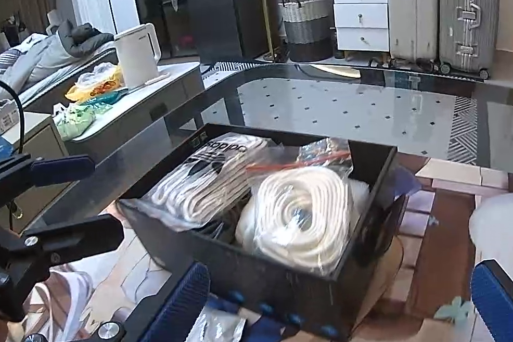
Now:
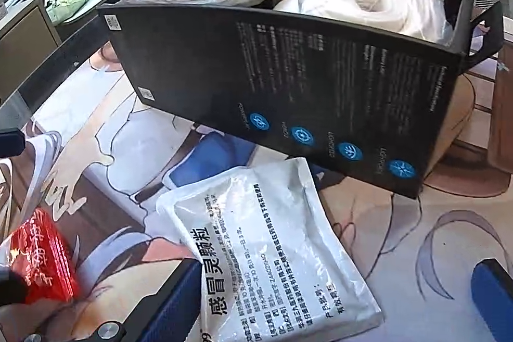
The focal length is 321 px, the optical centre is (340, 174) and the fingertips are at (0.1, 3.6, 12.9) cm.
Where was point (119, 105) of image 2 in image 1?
[138, 262]
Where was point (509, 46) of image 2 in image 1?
[443, 195]
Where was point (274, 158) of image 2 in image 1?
[250, 319]
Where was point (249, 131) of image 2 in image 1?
[233, 300]
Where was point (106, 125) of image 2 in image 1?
[129, 277]
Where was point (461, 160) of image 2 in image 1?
[383, 313]
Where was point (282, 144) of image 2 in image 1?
[256, 309]
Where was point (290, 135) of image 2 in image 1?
[259, 306]
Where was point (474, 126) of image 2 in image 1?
[397, 284]
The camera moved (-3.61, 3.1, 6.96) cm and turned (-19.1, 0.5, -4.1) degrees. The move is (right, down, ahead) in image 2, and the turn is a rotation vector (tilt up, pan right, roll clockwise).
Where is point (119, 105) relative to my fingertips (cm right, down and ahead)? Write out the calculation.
Match in image 1: (138, 262)
Lens distortion: too large to triangulate
Depth by eye ≈ 17.4 cm
Right of the camera ≈ -14.9 cm
Down from the camera ≈ -4.7 cm
Offset = (right, down, depth) − fingertips = (-14.9, -4.7, 17.4) − (0.1, 3.6, 12.9) = (-15.0, -8.3, 4.5) cm
Between the fingers? no
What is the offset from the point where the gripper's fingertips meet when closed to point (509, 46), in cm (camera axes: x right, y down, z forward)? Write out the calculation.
Match in image 1: (443, 195)
Lens distortion: too large to triangulate
Depth by eye ≈ 21.0 cm
Right of the camera ≈ 13.1 cm
Down from the camera ≈ -10.0 cm
Offset = (right, down, depth) − fingertips = (13.1, -10.0, 21.0) − (0.1, 3.6, 12.9) = (13.0, -13.6, 8.1) cm
Between the fingers? no
